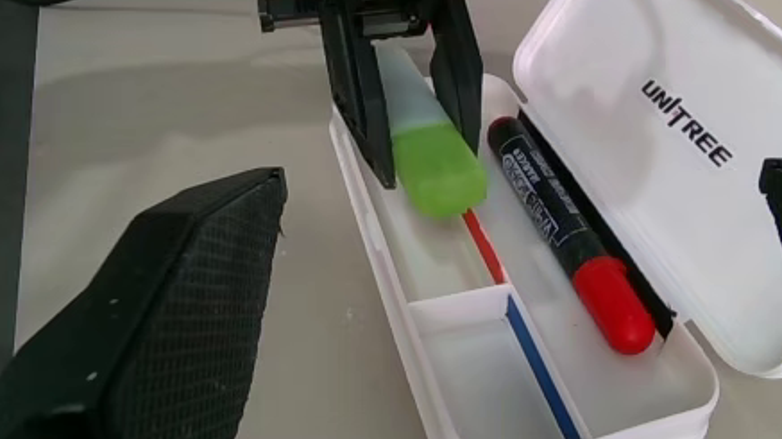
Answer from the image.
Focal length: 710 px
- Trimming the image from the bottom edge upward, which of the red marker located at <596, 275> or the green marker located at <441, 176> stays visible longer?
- the green marker
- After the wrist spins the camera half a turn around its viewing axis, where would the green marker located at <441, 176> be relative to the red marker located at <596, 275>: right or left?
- right
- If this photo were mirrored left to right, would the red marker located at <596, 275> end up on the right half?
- no
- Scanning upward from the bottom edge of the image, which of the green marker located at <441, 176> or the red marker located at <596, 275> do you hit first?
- the red marker
